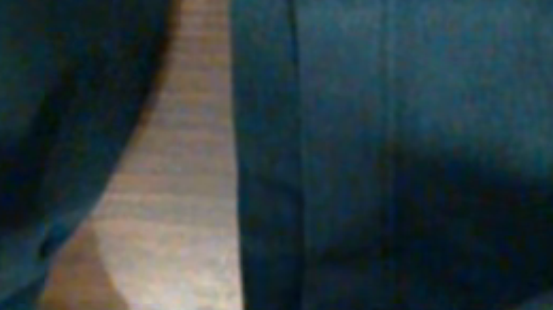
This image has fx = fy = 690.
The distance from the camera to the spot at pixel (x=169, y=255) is 204 millimetres.
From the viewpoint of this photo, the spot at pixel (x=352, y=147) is 176 millimetres away.
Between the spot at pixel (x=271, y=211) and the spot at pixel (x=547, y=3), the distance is 87 millimetres.
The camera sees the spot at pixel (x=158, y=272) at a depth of 207 millimetres.
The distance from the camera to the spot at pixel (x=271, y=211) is 187 millimetres.
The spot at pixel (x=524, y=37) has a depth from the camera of 160 millimetres.
